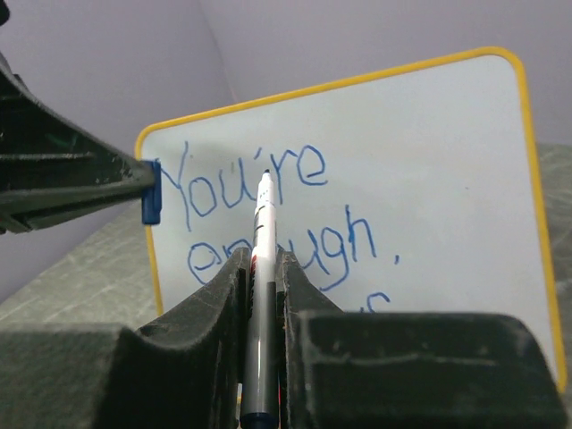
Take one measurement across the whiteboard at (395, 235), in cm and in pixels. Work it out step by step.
Physical span ≈ 34.6 cm
Edge pixels: (154, 268), (545, 215)
Span in pixels = √((545 - 154)² + (268 - 215)²) = 395 px
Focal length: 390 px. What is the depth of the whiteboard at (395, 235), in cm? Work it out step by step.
Distance from the camera = focal length · physical span / span in pixels = 390 · 34.6 / 395 = 34.2 cm
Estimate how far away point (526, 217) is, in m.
0.291
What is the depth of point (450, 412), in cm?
3.0
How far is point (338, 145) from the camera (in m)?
0.333
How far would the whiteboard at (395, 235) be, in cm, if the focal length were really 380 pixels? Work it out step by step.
Distance from the camera = focal length · physical span / span in pixels = 380 · 34.6 / 395 = 33.3 cm
